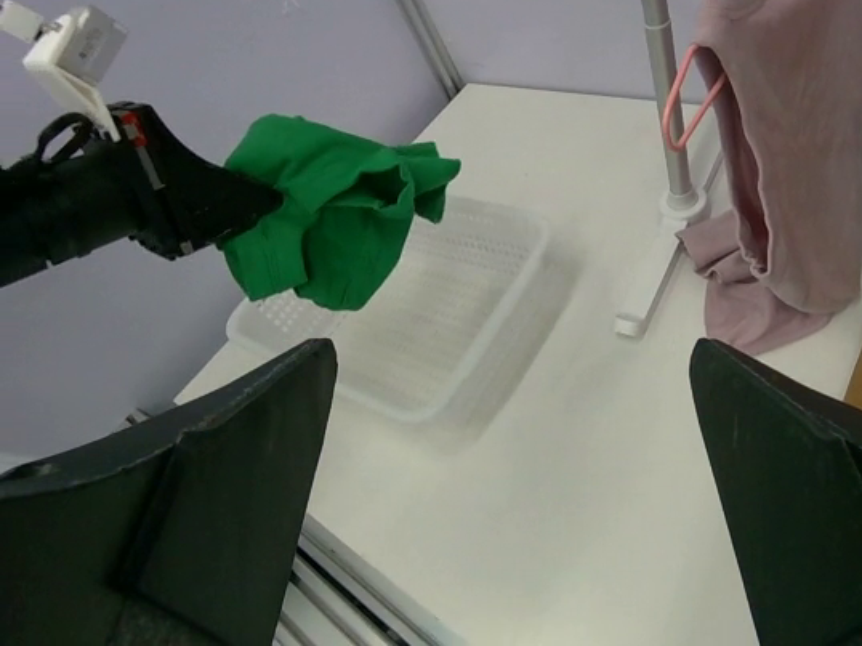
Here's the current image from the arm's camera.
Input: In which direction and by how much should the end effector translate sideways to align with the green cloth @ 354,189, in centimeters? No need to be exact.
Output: left 12cm
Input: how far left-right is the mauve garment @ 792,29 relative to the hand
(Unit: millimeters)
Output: right 198mm
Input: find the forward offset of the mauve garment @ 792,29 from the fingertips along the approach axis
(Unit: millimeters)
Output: 334mm
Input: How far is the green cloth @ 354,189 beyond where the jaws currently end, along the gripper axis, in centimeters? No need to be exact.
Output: 26cm
